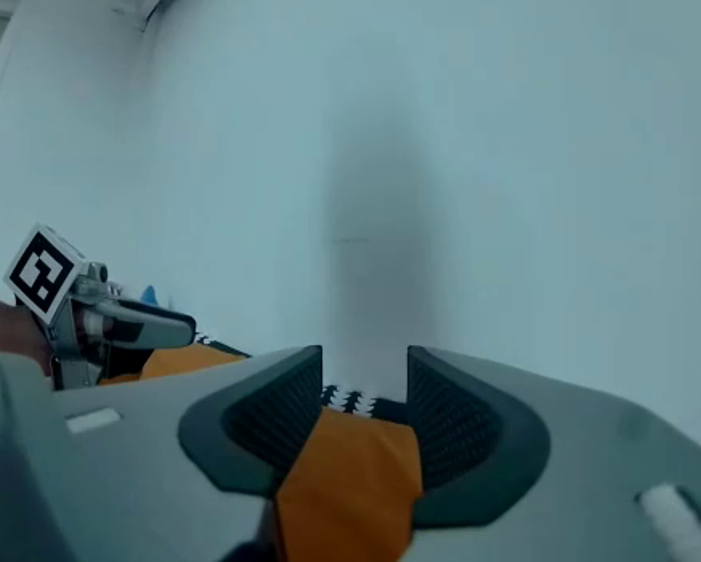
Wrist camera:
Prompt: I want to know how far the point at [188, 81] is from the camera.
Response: 73.8 centimetres

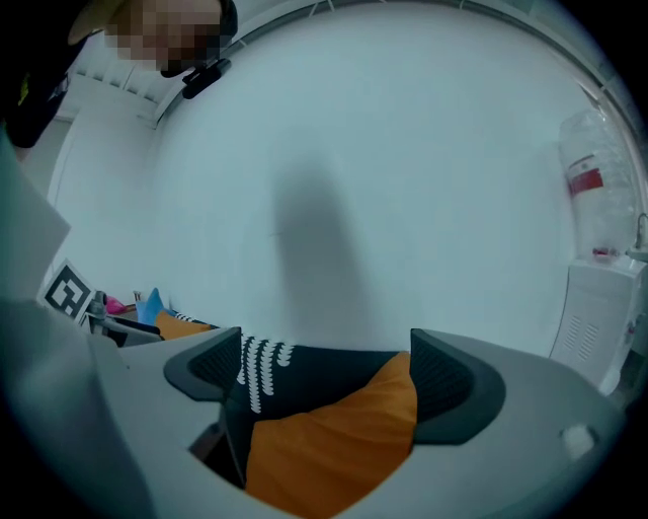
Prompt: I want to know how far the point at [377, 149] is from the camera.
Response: 35.0 centimetres

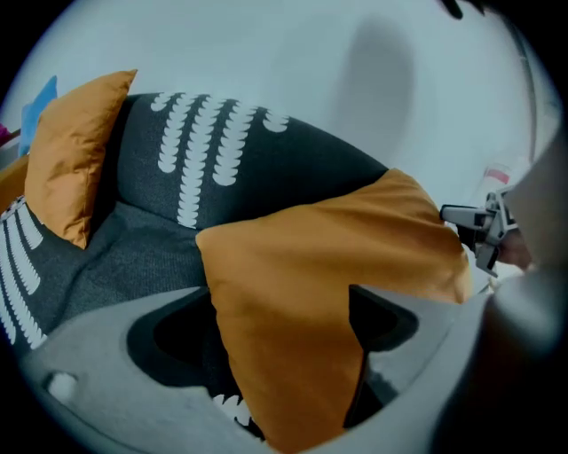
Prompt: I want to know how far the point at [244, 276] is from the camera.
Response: 14.0 centimetres

